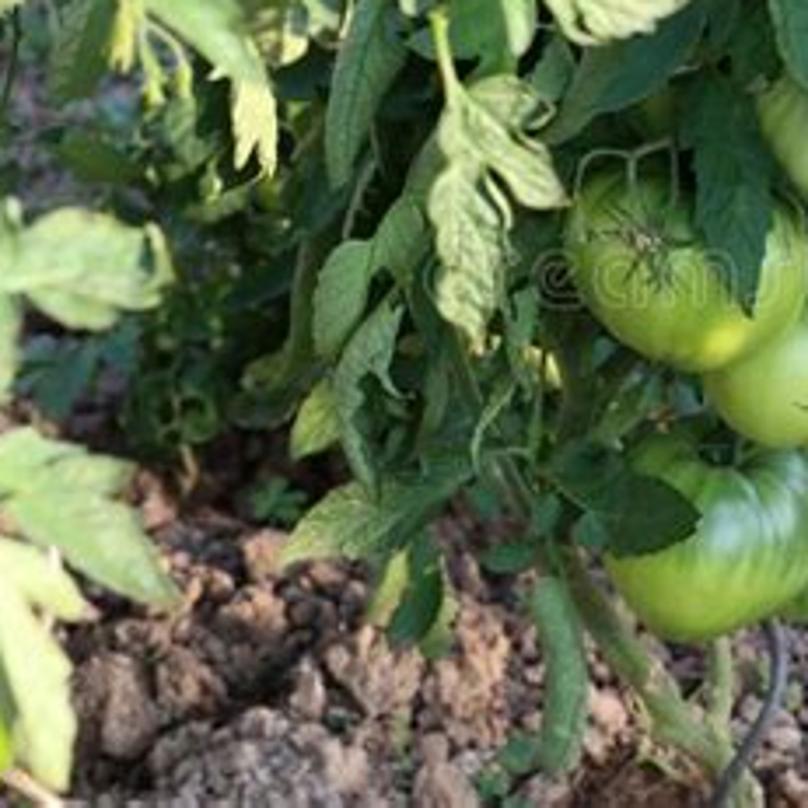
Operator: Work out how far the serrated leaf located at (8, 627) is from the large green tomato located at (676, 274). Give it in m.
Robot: About 0.39 meters
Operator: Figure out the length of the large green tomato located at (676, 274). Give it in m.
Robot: About 0.09 meters
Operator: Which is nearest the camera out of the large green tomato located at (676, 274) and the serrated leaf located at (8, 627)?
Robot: The serrated leaf
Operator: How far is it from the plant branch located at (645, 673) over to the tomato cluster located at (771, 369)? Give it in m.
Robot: About 0.20 meters
